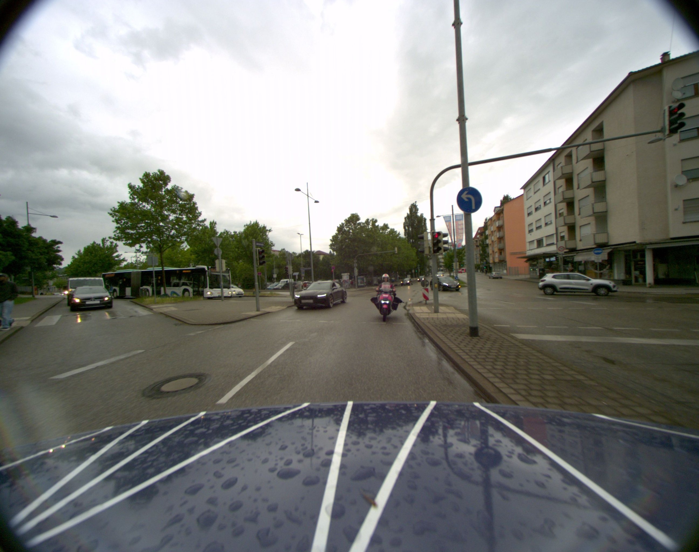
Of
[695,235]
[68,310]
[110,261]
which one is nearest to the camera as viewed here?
[68,310]

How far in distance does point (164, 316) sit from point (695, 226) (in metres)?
33.6

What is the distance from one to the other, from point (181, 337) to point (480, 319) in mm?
9956

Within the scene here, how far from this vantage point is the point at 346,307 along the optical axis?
13.9 metres

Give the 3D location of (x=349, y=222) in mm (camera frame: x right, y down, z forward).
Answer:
(-313, -10219, 44829)

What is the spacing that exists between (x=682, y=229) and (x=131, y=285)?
153 feet

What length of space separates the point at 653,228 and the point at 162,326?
3199 cm

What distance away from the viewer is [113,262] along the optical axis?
1739 inches

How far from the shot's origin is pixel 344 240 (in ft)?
138

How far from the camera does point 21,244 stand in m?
23.7

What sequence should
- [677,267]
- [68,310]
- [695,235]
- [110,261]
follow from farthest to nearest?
[110,261]
[677,267]
[695,235]
[68,310]

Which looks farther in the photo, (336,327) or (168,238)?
(168,238)

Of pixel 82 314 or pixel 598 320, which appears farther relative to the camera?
pixel 82 314

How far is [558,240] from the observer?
32325mm

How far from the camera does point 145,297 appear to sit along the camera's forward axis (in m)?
21.0

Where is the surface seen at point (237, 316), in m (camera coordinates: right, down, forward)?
(-5.12, 1.69, 11.11)

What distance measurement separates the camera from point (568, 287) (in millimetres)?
15545

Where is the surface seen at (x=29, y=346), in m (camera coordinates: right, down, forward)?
(-8.98, 1.90, 6.85)

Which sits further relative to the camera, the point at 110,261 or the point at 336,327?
the point at 110,261

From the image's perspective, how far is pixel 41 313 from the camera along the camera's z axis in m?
13.9

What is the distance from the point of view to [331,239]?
43.0 m

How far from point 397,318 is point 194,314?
380 inches

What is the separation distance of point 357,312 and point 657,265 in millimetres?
27564
